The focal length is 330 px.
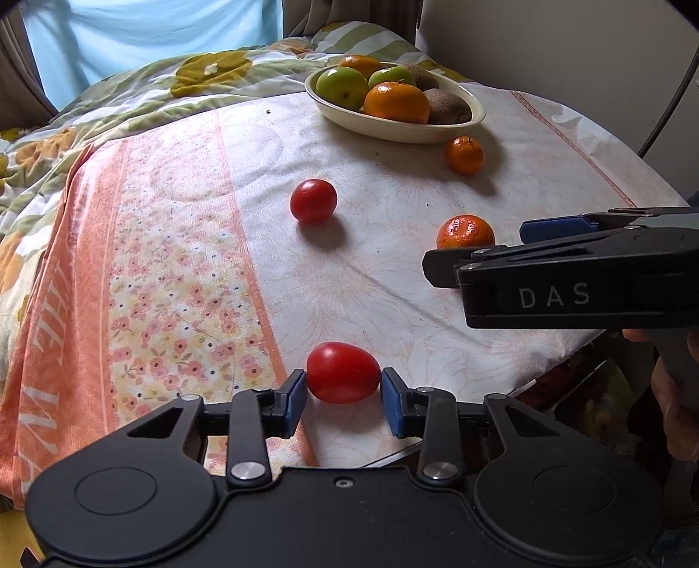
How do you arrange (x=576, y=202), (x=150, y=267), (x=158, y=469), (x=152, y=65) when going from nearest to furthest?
(x=158, y=469), (x=150, y=267), (x=576, y=202), (x=152, y=65)

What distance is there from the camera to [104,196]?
9.60 inches

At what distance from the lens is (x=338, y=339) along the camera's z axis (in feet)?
0.599

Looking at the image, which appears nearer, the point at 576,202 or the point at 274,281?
the point at 274,281

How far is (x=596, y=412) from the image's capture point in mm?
696

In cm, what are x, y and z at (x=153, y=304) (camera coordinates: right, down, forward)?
(-12.5, 0.1, 18.7)

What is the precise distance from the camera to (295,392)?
0.121 m

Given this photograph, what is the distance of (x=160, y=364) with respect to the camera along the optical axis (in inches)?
6.60

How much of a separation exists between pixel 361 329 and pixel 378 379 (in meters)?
0.037

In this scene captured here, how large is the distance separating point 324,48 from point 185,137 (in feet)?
3.369

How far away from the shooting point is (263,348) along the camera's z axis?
6.98 inches

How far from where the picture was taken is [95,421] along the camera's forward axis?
5.61 inches

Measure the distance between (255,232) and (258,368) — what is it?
101 mm

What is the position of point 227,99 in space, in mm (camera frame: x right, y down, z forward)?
(-301, -520, 679)

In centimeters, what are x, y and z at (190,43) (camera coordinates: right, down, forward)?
(-68.9, -115.5, 97.9)

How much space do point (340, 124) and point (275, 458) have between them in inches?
11.30

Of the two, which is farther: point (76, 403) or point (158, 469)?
point (76, 403)

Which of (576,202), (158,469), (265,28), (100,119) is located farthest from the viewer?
(265,28)

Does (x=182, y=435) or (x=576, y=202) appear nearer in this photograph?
(x=182, y=435)

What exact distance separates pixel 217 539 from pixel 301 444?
0.369ft

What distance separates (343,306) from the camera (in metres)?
0.194

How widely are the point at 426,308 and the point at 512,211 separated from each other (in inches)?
5.46

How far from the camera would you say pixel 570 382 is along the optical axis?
26.57 inches
